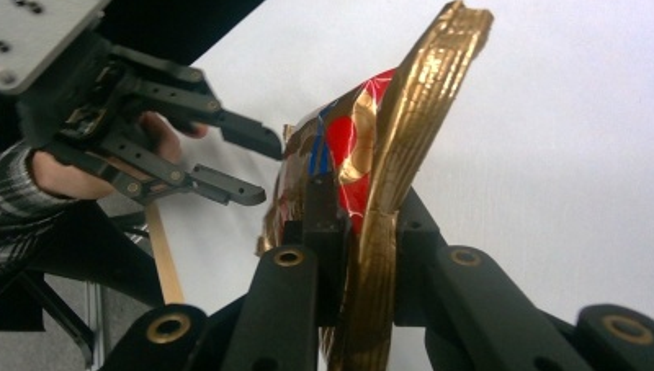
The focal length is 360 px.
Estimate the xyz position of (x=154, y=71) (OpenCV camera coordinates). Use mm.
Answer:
(-103, -68, 209)

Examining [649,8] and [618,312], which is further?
[649,8]

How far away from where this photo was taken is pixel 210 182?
0.618 ft

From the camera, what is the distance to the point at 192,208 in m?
0.29

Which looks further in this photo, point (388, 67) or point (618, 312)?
point (388, 67)

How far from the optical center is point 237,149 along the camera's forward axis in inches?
11.48

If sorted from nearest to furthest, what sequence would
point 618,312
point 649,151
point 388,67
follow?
point 618,312 → point 649,151 → point 388,67

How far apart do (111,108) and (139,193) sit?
2.04 inches

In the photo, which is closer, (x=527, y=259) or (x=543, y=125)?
(x=527, y=259)

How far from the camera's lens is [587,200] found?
0.17 metres

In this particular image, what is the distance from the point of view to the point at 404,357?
0.569ft

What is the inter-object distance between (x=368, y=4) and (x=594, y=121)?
0.19 metres

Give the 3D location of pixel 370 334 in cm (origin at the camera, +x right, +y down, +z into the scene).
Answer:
(0.9, 3.1, 7.5)

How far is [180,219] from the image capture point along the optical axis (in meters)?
0.29

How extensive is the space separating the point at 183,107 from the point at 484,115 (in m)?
0.17

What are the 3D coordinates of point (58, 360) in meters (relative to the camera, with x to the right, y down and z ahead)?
(-0.943, 0.614, 1.235)

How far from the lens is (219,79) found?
13.67 inches

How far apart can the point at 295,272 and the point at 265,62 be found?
0.29 m

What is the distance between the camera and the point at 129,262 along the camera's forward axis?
435mm

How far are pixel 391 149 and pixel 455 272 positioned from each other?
27 millimetres

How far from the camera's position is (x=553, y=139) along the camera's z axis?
0.605 feet

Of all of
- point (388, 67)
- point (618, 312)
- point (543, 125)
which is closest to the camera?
point (618, 312)
